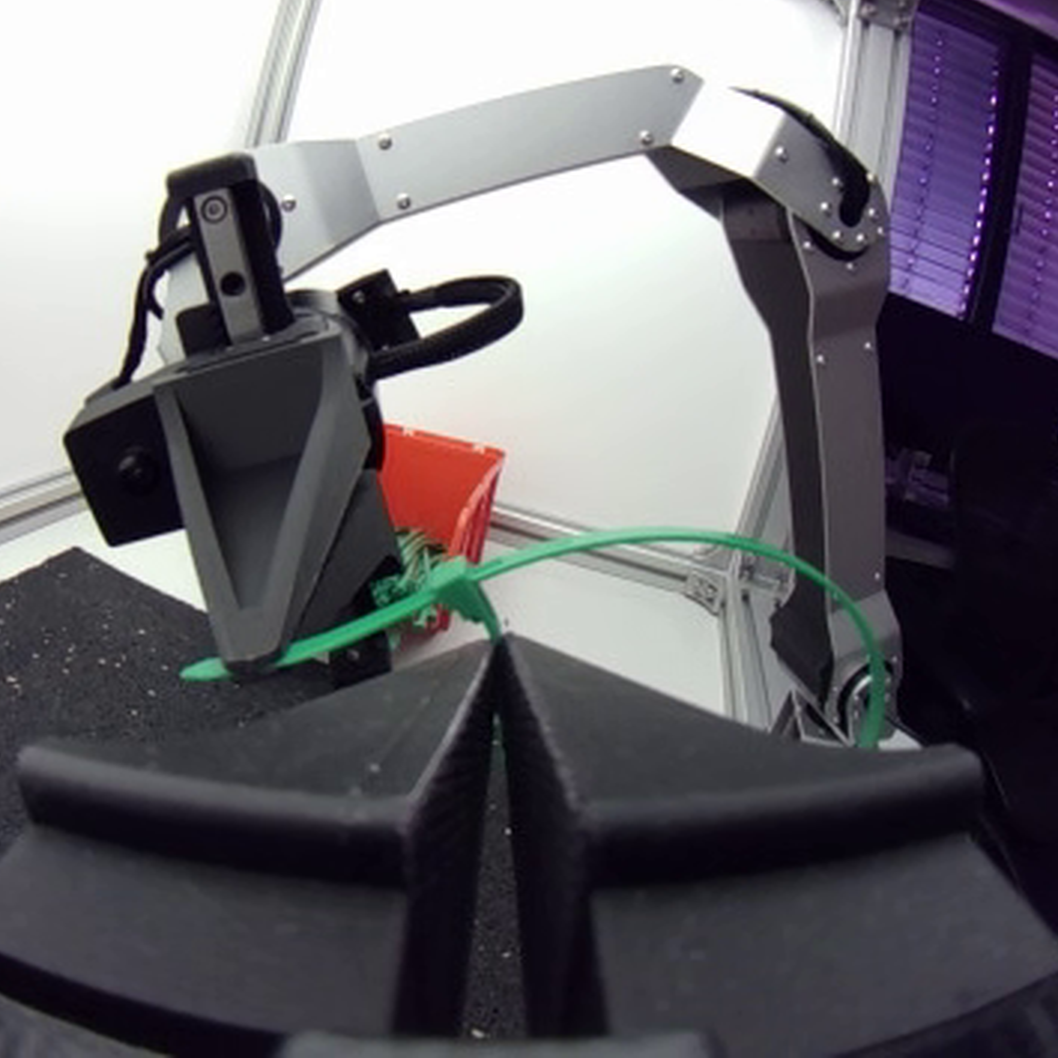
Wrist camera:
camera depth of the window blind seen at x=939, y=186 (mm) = 1945
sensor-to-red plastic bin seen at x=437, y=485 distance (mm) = 725
